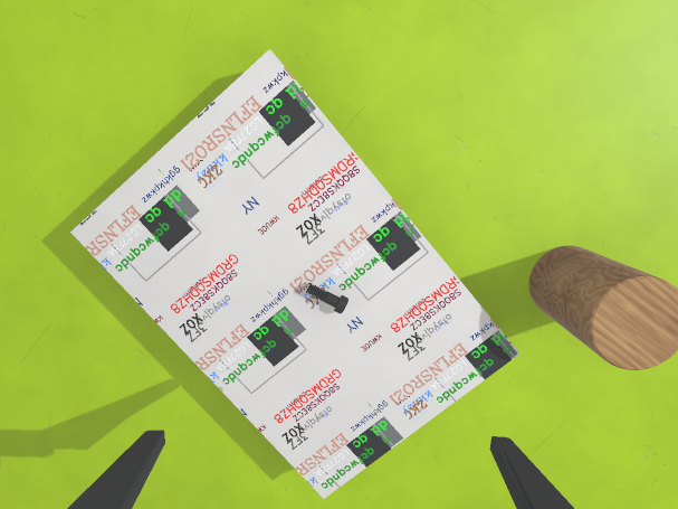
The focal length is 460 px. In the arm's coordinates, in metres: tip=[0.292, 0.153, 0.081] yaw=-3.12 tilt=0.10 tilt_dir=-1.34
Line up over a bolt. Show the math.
Bolt: at (328, 298)
Going straight down, the gripper lands at: (335, 318)
Offset right in the image ≈ -0.004 m
Offset up in the image ≈ 0.013 m
Image right, in the arm's axes = (cos(yaw), sin(yaw)) = (cos(-3.12), sin(-3.12)) = (-1.000, -0.022)
Image up, in the arm's axes = (-sin(yaw), cos(yaw)) = (0.022, -1.000)
Move = offset right × image right + offset up × image up = -0.004 × (-1.000, -0.022) + 0.013 × (0.022, -1.000) = (0.004, -0.013) m
Goal = tip + move = (0.292, 0.153) + (0.004, -0.013) = (0.296, 0.140) m
Distance to move = √(0.004² + (-0.013)²) = 0.014 m
Already lined up (within 0.02 m)? 0.014 < 0.02, so yes
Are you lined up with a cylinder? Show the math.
Cylinder: at (611, 307)
Going straight down, the gripper lands at: (335, 318)
Offset right in the image ≈ 0.122 m
Offset up in the image ≈ 0.022 m
Image right, in the arm's axes = (cos(yaw), sin(yaw)) = (cos(-3.12), sin(-3.12)) = (-1.000, -0.022)
Image up, in the arm's axes = (-sin(yaw), cos(yaw)) = (0.022, -1.000)
Move = offset right × image right + offset up × image up = 0.122 × (-1.000, -0.022) + 0.022 × (0.022, -1.000) = (-0.122, -0.025) m
Goal = tip + move = (0.292, 0.153) + (-0.122, -0.025) = (0.170, 0.128) m
Distance to move = √((-0.122)² + (-0.025)²) = 0.125 m
Lined up (within 0.02 m)? 0.125 ≥ 0.02, so no
